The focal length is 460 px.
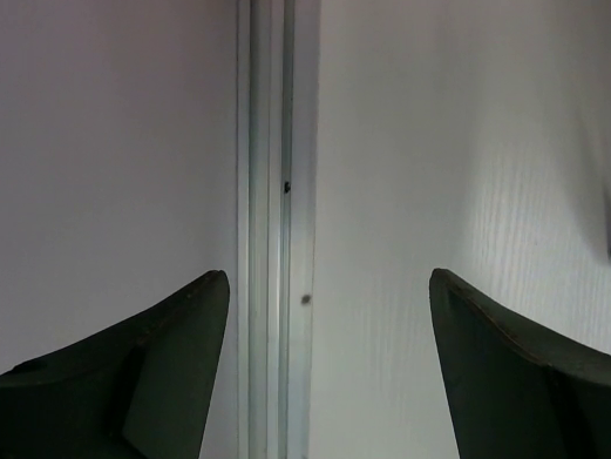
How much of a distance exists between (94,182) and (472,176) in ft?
0.711

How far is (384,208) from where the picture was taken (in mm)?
304

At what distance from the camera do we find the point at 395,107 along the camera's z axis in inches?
11.51

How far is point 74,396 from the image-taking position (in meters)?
0.063

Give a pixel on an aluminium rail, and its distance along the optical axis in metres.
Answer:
[277,234], 0.342 metres

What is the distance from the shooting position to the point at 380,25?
0.288 meters

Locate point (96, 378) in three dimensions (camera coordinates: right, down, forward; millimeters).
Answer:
(-31, 22, 69)

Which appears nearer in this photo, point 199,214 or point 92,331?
point 92,331

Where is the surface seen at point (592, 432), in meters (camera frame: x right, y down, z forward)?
(0.036, 0.025, 0.055)

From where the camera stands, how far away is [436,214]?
29.4cm

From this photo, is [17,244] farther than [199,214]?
No

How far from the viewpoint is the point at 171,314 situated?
0.104m

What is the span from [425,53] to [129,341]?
25.8 cm

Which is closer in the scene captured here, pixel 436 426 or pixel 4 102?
pixel 4 102

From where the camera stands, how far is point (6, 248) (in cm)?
18.8

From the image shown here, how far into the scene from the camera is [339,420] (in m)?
0.336

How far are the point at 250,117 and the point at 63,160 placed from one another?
15.4 centimetres

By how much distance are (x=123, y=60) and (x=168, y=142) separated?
0.180ft
